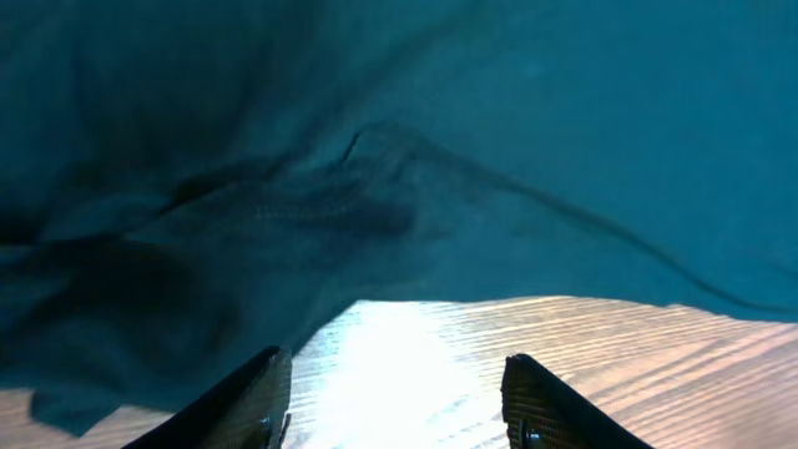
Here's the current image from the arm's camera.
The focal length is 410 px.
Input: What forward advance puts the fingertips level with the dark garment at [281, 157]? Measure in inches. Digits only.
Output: 3.0
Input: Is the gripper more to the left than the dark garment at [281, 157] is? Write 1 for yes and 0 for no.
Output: 0
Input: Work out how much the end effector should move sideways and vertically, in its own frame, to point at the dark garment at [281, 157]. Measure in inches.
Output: 1.7 left; 1.1 up
